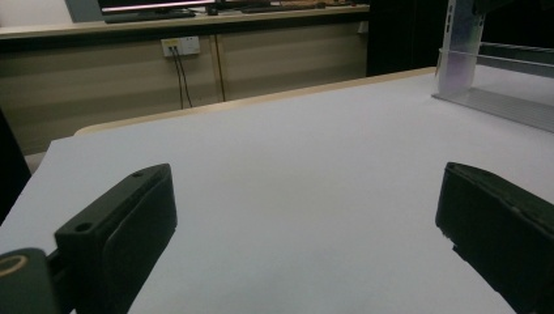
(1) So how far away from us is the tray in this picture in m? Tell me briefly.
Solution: Roughly 0.393 meters from the viewpoint.
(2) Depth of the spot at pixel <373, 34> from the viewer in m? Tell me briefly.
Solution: About 1.438 meters.
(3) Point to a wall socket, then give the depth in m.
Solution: <178, 45>, 1.338 meters
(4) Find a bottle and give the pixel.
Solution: I can't spot any bottle.
